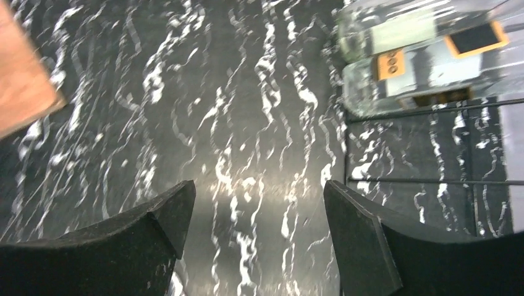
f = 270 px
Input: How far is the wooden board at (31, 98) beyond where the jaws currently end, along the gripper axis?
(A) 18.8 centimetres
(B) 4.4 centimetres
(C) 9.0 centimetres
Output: A
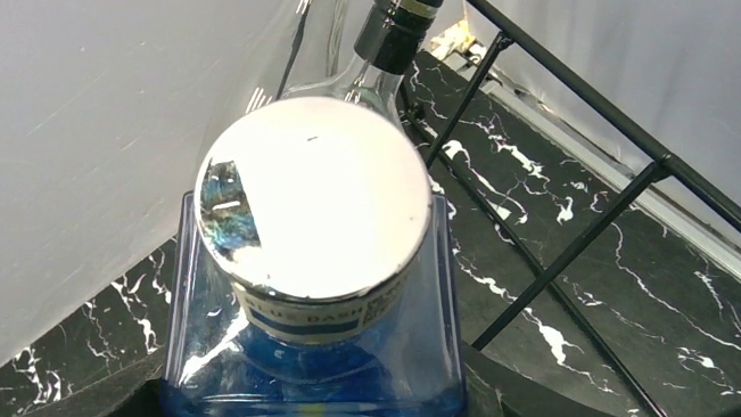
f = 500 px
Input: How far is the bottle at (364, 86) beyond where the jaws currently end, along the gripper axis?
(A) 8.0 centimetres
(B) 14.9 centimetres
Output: B
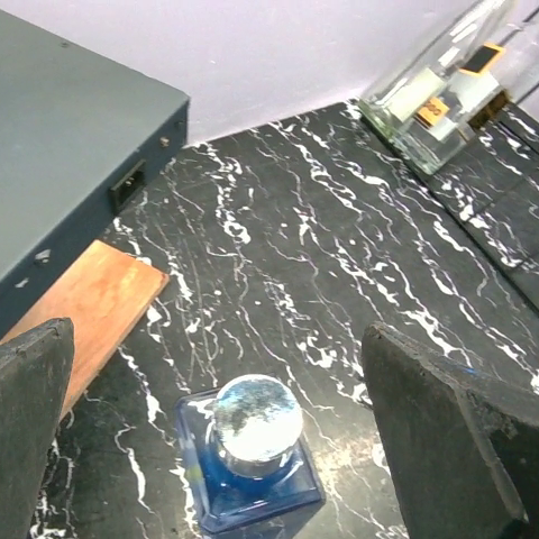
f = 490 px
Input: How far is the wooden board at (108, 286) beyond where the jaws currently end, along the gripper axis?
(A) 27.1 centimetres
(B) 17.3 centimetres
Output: A
